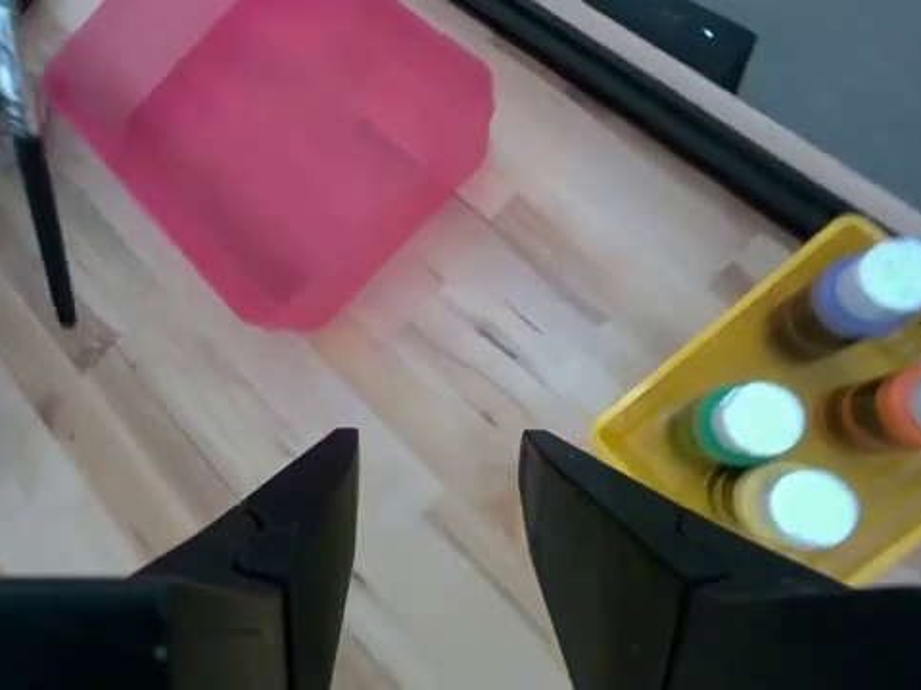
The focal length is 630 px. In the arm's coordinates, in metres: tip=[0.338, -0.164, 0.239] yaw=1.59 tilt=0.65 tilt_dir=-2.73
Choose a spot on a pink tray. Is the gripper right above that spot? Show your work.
Pink tray: pixel (281, 115)
Spot straight below the gripper: (529, 484)
Error right in the picture ≈ -0.156 m
Error up in the picture ≈ 0.250 m
Picture right, in the arm's axes = (cos(yaw), sin(yaw)) = (cos(1.59), sin(1.59)) = (-0.019, 1.000)
Picture up, in the arm's axes = (-sin(yaw), cos(yaw)) = (-1.000, -0.019)
Move = error right × picture right + error up × picture up = -0.156 × (-0.019, 1.000) + 0.250 × (-1.000, -0.019) = (-0.247, -0.161) m
Goal = tip + move = (0.338, -0.164) + (-0.247, -0.161) = (0.091, -0.325) m
Distance to move = √((-0.247)² + (-0.161)²) = 0.295 m
Lined up (within 0.02 m)? 0.295 ≥ 0.02, so no
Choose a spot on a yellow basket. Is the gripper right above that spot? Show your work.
Yellow basket: pixel (916, 487)
Spot straight below the gripper: (529, 484)
Error right in the picture ≈ 0.168 m
Error up in the picture ≈ -0.002 m
Picture right, in the arm's axes = (cos(yaw), sin(yaw)) = (cos(1.59), sin(1.59)) = (-0.019, 1.000)
Picture up, in the arm's axes = (-sin(yaw), cos(yaw)) = (-1.000, -0.019)
Move = error right × picture right + error up × picture up = 0.168 × (-0.019, 1.000) + (-0.002) × (-1.000, -0.019) = (-0.001, 0.168) m
Goal = tip + move = (0.338, -0.164) + (-0.001, 0.168) = (0.337, 0.004) m
Distance to move = √((-0.001)² + 0.168²) = 0.168 m
Lined up (within 0.02 m)? 0.168 ≥ 0.02, so no
